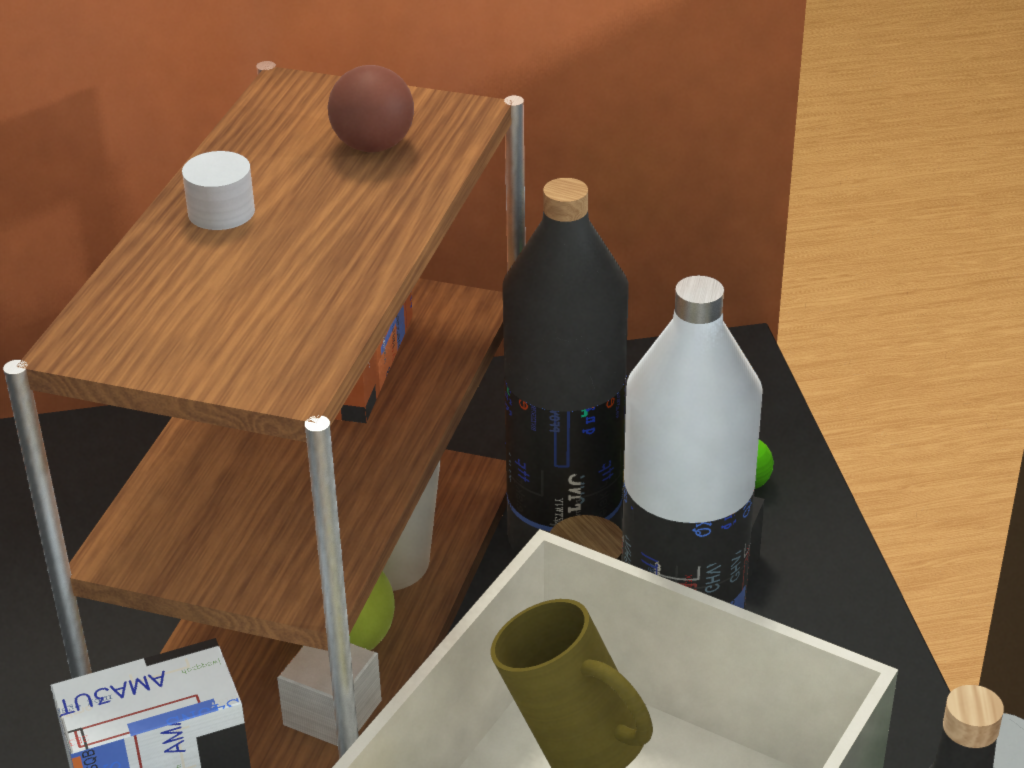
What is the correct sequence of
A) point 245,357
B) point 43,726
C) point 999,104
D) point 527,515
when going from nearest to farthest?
point 245,357, point 43,726, point 527,515, point 999,104

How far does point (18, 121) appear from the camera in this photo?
1.463 metres

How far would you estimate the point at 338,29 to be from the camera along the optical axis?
1467 millimetres

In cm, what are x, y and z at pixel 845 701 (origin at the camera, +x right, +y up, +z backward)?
(21.4, -20.3, -125.0)

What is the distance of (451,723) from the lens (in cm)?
128.0

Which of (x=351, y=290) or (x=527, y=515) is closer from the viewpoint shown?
(x=351, y=290)

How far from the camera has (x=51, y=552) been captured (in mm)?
1192

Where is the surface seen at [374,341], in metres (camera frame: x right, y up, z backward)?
(-0.080, 0.025, -1.141)

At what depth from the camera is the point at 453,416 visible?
1334mm

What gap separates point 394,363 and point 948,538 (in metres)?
1.610

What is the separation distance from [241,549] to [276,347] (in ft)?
0.551

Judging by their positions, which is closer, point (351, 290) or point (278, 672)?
point (351, 290)

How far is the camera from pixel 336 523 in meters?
1.109

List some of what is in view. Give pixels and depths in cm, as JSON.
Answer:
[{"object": "cube", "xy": [315, 691], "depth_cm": 129.0}, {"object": "mug", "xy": [570, 687], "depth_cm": 117.1}]

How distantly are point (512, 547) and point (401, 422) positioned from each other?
20.3 cm

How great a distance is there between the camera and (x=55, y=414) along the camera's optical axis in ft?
5.341

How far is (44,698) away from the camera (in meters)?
1.375

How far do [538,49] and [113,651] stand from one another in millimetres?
556
